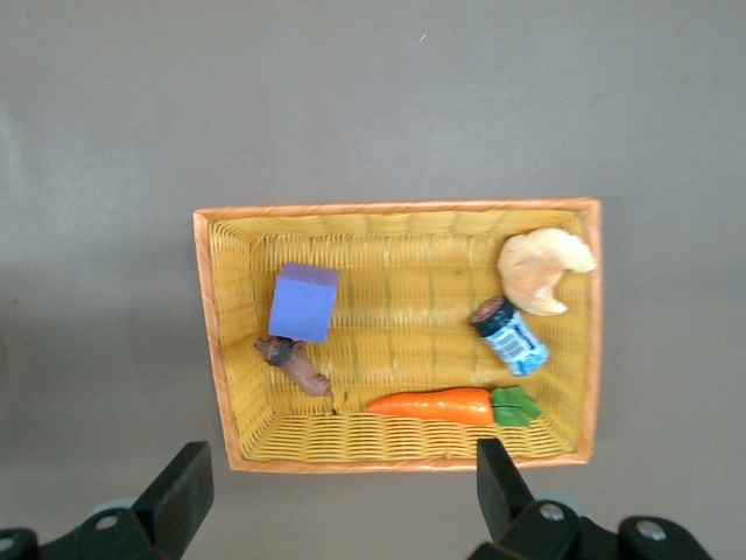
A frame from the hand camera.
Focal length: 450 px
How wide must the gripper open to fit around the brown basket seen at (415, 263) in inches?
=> 11.2 inches
